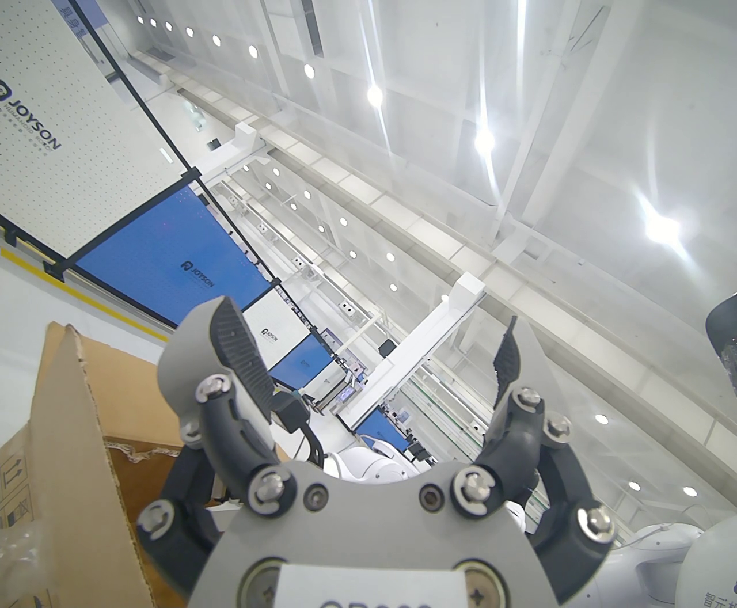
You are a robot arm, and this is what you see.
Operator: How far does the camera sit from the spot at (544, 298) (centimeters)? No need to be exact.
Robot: 806 cm
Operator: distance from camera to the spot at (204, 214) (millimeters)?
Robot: 2166 mm
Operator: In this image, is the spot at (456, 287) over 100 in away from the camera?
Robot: Yep
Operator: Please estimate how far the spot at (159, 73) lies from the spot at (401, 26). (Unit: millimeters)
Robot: 11754 mm
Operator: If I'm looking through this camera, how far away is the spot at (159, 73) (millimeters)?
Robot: 11317 mm
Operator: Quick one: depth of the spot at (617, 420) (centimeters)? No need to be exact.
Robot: 761 cm
